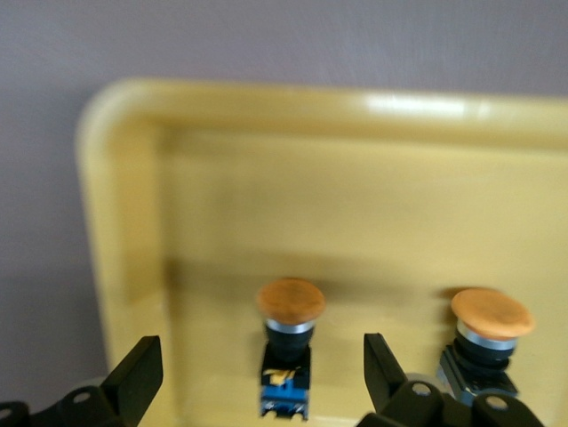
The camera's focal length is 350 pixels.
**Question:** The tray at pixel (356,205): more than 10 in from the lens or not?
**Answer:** No

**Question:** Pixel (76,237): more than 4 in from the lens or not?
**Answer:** Yes

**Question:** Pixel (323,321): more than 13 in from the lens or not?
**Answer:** No

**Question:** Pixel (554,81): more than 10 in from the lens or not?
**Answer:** No

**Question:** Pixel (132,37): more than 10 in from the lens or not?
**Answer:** No

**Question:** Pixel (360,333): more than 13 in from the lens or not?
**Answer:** No

